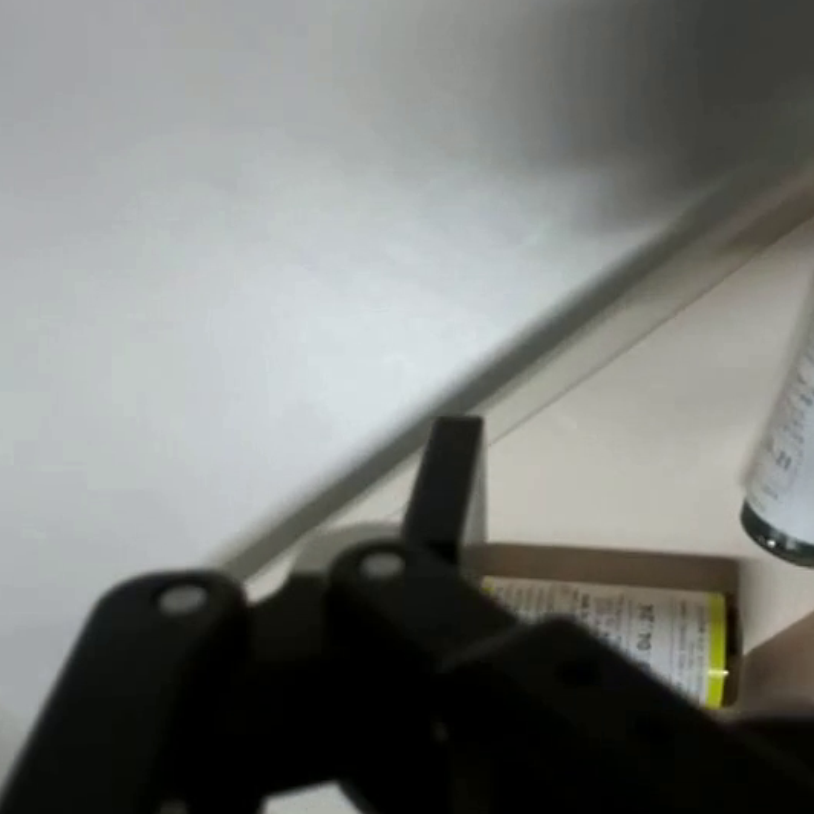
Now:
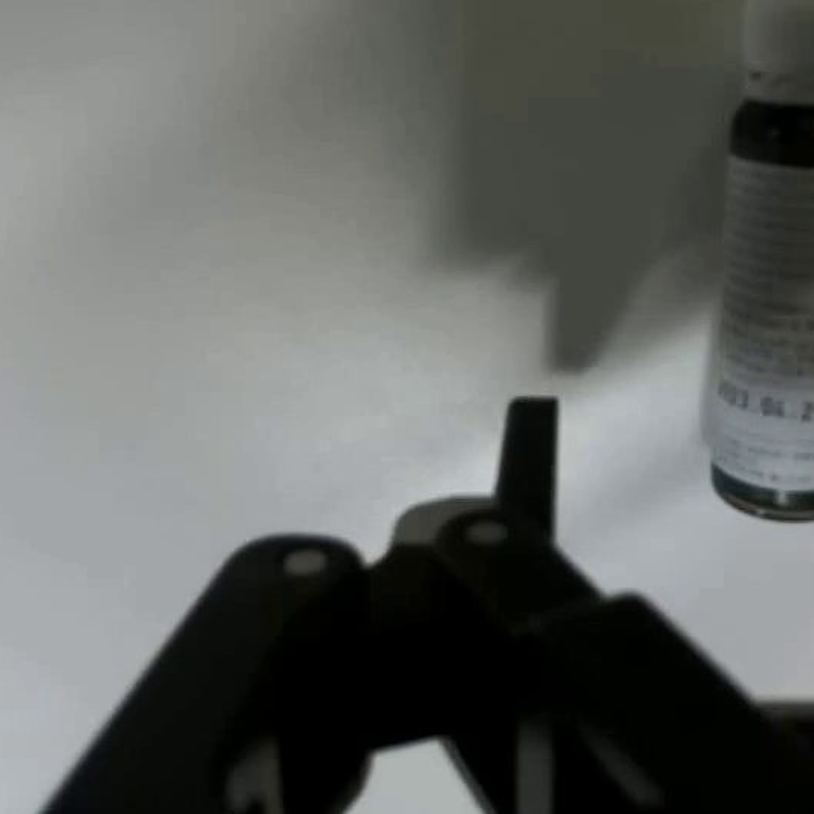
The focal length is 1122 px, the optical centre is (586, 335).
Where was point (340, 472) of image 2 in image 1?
[125, 104]
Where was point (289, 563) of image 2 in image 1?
on the gripper
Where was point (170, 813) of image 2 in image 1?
on the gripper
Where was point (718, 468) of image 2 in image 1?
moved
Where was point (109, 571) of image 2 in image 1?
out of view
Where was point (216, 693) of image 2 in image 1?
on the gripper
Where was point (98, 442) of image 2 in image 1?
out of view
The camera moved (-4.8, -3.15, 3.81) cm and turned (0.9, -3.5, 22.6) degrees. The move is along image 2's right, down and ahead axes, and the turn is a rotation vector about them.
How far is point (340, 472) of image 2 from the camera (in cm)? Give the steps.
Match in image 1: (125, 104)
Lens distortion: small
Corrected for the turn = (125, 104) rotated by (-0.9, 3.5, -22.6) degrees = (154, 304)
Disparity in x = 154 - 340 = -186 px
Pixels from centre = 154 - 586 = -432 px
Depth = (focal length * move right - pixels from centre * move ahead) / disparity = (1122 * (-4.8) - (-432) * 3.81) / (-186) = (-5385.6 - (-1645.92)) / (-186) = -3739.68 / (-186) = 20.1 cm
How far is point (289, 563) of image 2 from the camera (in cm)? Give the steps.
Match in image 1: it moves with the camera, so can't triangulate
Depth by eye ≈ 11.1 cm
